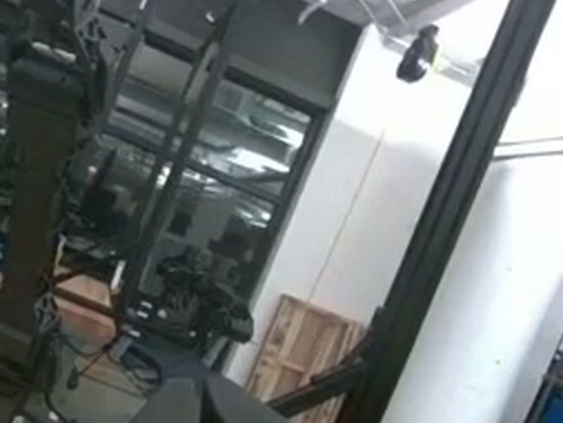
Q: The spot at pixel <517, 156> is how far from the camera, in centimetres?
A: 390.3
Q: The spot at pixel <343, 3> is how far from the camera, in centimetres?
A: 440.3
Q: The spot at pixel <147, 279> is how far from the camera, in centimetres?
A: 258.5
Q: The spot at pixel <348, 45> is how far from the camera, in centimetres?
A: 462.3
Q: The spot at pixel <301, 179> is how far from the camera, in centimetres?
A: 459.8
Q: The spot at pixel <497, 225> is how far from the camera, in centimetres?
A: 386.4
